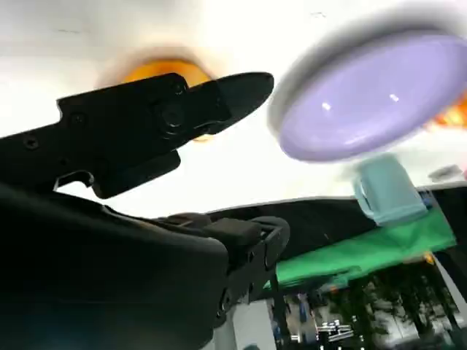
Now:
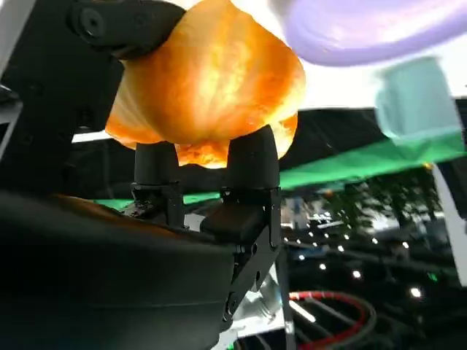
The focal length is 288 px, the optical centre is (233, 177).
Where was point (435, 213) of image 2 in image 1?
[456, 317]
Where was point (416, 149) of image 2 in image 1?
[408, 237]
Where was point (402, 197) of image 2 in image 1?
[414, 297]
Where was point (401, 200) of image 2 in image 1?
[414, 300]
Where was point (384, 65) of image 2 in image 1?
[354, 161]
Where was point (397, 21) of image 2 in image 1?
[353, 130]
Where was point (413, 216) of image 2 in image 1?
[432, 322]
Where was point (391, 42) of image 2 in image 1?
[353, 144]
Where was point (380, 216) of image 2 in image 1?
[395, 321]
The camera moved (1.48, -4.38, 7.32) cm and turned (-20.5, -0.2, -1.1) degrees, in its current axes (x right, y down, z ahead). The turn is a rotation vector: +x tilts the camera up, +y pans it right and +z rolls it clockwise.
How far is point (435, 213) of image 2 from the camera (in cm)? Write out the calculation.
Same point in image 1: (456, 317)
Lens distortion: small
With the camera's turn undone = (456, 317) rotated by (20.5, 0.2, 1.1) degrees = (434, 208)
Disparity in y = 208 − 213 = -5 px, too small to triangulate
Estimated depth ≈ 391.2 cm
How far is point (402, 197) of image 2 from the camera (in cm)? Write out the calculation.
Same point in image 1: (414, 297)
Lens distortion: small
With the camera's turn undone = (414, 297) rotated by (20.5, 0.2, 1.1) degrees = (400, 191)
Disparity in y = 191 − 197 = -6 px, too small to triangulate
Estimated depth ≈ 398.9 cm
